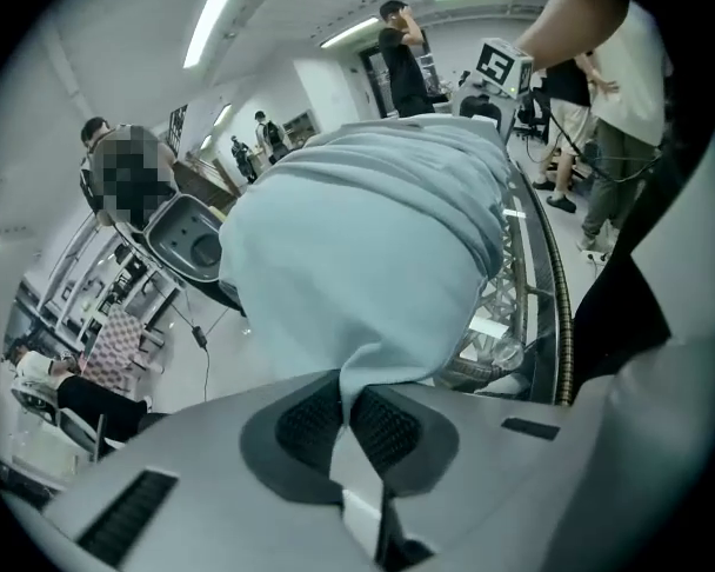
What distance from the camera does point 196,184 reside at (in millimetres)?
3984

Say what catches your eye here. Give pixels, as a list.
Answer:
- blue pillowcase (362, 241)

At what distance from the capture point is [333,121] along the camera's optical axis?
2.989 metres

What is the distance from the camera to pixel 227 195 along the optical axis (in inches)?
166.13

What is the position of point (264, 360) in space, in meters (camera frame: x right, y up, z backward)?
(-0.578, -0.471, -0.976)

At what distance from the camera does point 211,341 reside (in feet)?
3.937

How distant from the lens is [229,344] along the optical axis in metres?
1.132

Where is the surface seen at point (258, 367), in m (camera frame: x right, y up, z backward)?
(-0.610, -0.512, -0.949)

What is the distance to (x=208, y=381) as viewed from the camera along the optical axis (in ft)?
3.154

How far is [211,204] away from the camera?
3860 millimetres

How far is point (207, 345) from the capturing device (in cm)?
118.7
